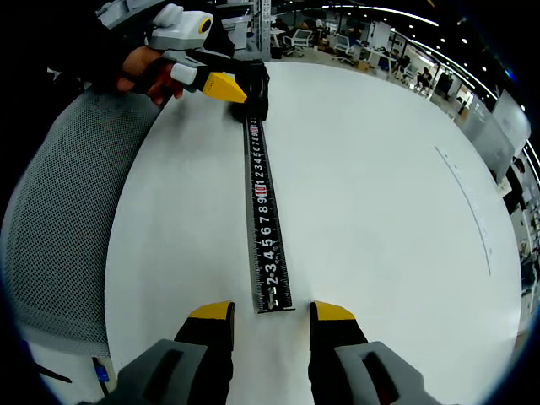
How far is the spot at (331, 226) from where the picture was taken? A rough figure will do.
approx. 16 cm
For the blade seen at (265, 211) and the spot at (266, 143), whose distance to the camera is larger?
the spot at (266, 143)
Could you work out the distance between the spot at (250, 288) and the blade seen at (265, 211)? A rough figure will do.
approx. 7 cm
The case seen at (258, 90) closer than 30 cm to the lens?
yes
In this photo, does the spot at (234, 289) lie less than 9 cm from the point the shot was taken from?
no
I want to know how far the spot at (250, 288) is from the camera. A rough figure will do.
approx. 13 cm
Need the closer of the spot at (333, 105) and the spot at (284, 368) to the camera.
the spot at (284, 368)
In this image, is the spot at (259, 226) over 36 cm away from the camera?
no
